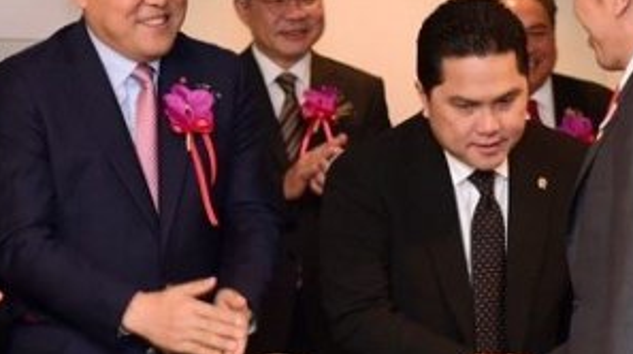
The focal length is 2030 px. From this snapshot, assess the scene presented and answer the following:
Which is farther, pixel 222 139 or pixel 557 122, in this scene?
pixel 557 122

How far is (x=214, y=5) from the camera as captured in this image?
7.18 m

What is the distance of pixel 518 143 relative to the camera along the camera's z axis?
4.04 meters

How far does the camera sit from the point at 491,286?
3.96 m

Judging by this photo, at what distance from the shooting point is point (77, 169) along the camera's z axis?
3850 millimetres

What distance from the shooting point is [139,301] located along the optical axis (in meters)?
3.70

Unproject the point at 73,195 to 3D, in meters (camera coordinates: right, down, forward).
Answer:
(-0.46, 0.03, 3.85)

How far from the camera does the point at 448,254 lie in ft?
12.9

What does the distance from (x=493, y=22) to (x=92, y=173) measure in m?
0.82

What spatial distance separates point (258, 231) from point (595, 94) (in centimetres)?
223

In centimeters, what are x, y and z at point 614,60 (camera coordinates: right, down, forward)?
(48, -19, 332)

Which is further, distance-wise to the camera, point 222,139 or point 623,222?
point 222,139

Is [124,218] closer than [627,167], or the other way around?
[627,167]

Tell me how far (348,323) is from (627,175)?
936mm

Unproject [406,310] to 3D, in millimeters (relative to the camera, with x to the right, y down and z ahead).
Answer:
(174, 259, 3970)

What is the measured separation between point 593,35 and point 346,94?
255 cm

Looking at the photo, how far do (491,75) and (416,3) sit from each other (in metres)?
3.67

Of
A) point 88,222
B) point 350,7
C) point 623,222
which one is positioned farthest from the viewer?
point 350,7

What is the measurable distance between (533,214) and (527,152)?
14cm

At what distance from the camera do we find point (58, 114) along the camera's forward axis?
3.86 metres

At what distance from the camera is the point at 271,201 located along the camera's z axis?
408cm

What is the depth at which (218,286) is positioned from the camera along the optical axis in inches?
154

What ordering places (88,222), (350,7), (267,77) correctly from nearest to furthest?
1. (88,222)
2. (267,77)
3. (350,7)
